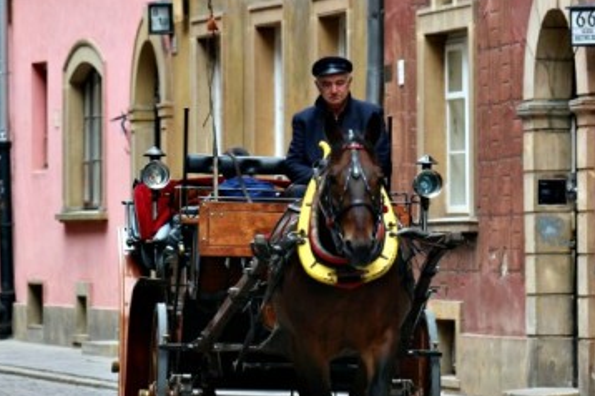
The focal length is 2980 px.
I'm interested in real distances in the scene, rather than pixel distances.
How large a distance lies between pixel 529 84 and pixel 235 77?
8492 millimetres

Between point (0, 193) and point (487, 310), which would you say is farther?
point (0, 193)

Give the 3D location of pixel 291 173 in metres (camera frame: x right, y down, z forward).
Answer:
(-0.03, -0.13, 16.44)

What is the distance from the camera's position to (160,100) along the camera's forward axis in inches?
1441

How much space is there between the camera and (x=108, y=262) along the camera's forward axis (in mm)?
37799

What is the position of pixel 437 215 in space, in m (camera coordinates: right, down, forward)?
(1.32, 0.16, 28.07)

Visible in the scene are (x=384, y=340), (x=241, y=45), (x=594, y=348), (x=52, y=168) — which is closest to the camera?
(x=384, y=340)

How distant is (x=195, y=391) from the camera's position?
17.2 m

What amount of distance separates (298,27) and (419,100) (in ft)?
12.7

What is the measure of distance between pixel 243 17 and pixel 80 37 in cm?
614

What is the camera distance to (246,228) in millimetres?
16550

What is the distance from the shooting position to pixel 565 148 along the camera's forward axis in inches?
1015

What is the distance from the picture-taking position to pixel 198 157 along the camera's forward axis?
18.0 metres

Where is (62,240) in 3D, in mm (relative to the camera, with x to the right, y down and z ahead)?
(-3160, 570, 40061)

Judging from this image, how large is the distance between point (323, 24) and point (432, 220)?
4.16m

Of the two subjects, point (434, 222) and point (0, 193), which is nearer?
point (434, 222)

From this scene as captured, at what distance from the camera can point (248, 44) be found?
1320 inches

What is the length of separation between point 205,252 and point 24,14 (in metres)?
25.6

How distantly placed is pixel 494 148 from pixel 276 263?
11.4 meters

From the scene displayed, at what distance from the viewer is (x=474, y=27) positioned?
1072 inches

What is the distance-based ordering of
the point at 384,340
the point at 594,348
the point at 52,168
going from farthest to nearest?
the point at 52,168 > the point at 594,348 > the point at 384,340

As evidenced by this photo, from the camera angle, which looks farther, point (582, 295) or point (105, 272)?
point (105, 272)

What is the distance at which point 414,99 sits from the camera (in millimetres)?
28696
